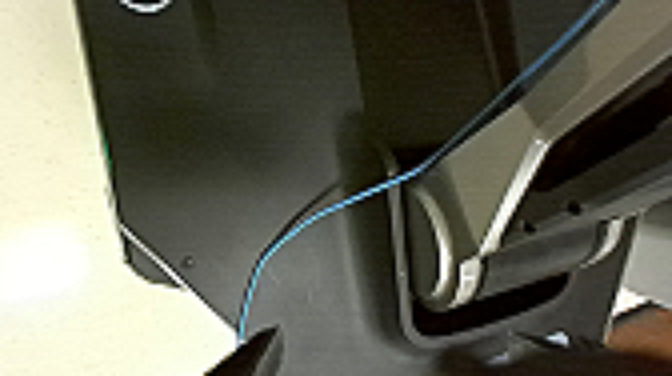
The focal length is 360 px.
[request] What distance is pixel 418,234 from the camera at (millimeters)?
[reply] 304 millimeters
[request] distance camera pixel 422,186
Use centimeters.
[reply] 29.8 centimeters
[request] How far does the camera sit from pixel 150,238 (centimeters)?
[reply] 29.7 centimeters
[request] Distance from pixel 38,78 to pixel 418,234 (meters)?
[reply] 0.576 meters
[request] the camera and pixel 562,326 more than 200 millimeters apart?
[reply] Yep
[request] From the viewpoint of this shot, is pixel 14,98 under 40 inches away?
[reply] Yep
